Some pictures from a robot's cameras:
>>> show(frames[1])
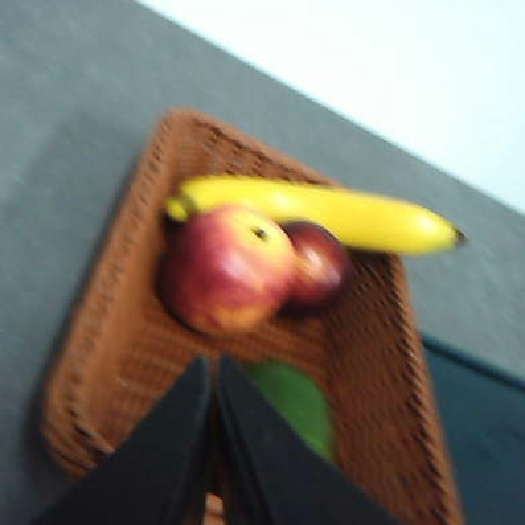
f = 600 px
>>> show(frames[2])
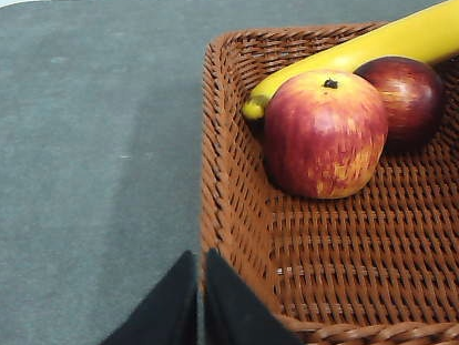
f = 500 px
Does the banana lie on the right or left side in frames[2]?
right

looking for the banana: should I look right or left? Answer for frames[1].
right

